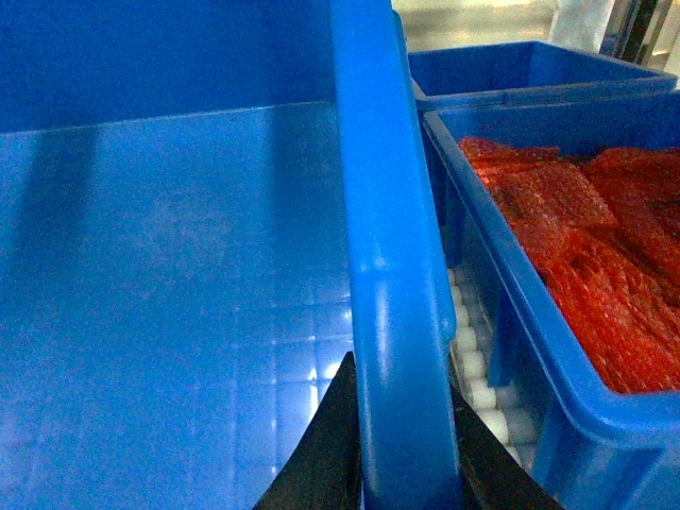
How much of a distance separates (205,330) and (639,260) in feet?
1.394

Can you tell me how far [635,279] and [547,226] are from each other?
0.303 feet

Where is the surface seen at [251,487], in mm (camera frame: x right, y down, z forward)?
(-47, 109, 207)

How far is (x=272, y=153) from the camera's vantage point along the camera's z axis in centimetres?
29.7

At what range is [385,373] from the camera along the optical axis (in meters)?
0.073

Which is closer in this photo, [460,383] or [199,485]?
[199,485]

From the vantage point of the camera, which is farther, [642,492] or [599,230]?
[599,230]

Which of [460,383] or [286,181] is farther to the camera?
[460,383]

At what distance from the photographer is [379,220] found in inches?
3.26

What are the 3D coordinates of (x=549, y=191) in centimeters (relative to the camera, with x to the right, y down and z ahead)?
(23.9, -8.6, 50.1)

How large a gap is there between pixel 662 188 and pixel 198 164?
1.754 ft

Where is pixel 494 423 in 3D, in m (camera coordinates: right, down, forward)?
(0.131, 0.142, 0.379)

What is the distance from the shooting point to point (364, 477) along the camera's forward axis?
0.069 metres

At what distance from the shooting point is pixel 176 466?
0.697 ft

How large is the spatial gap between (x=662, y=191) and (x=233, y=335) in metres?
0.536

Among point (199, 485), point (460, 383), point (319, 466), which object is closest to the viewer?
point (319, 466)

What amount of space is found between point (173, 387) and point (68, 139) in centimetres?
21.5

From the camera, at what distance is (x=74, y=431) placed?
0.746ft

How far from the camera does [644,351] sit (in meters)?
0.299

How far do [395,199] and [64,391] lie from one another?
245mm

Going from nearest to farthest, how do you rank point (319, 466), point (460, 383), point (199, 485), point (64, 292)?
point (319, 466) < point (199, 485) < point (64, 292) < point (460, 383)

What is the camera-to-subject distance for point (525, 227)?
0.455 m

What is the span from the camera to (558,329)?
23.4 cm
